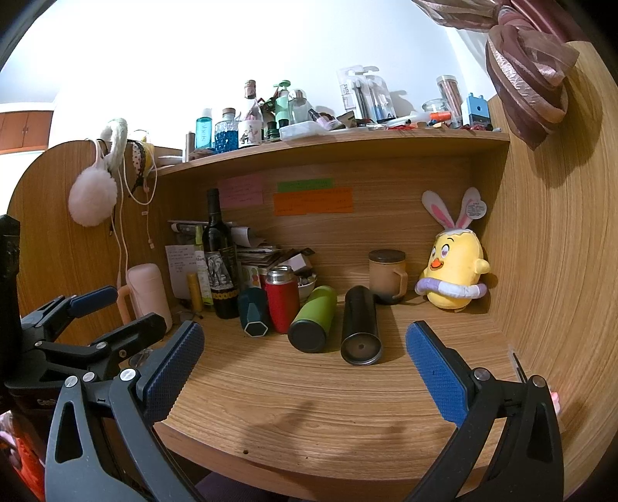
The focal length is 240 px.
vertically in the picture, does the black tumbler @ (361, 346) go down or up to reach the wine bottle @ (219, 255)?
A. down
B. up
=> B.
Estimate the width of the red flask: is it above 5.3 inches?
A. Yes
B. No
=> B.
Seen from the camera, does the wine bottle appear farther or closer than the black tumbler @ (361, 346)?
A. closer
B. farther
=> B.
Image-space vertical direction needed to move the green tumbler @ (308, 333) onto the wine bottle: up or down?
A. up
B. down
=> A.
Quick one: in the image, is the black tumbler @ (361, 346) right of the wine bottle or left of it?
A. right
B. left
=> A.
